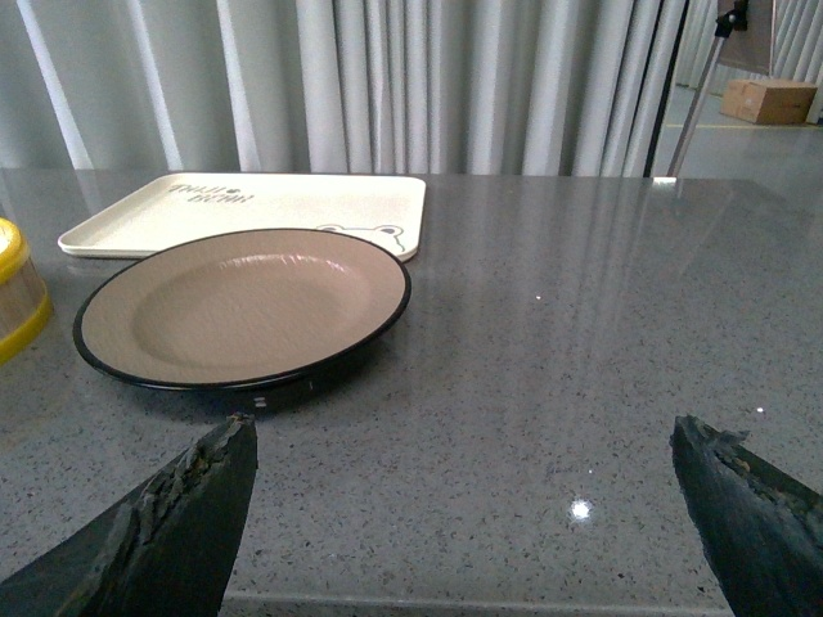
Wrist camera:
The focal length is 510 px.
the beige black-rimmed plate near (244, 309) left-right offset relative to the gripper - Left: 13.6 cm.
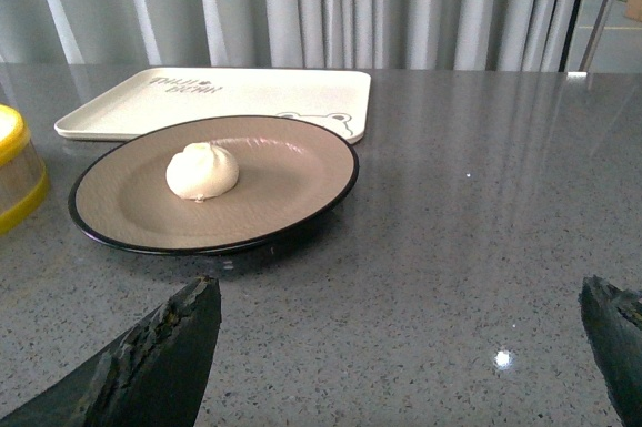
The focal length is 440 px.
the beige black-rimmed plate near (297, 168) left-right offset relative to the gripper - Left: 6.3 cm.
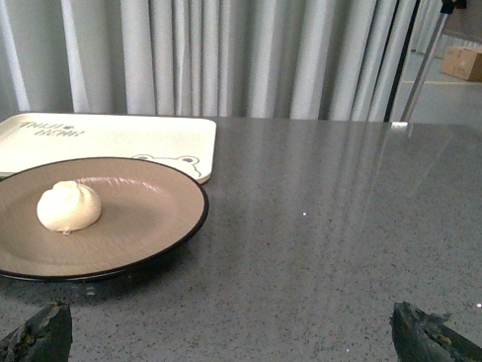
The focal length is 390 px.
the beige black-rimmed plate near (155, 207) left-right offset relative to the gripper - Left: 4.6 cm.
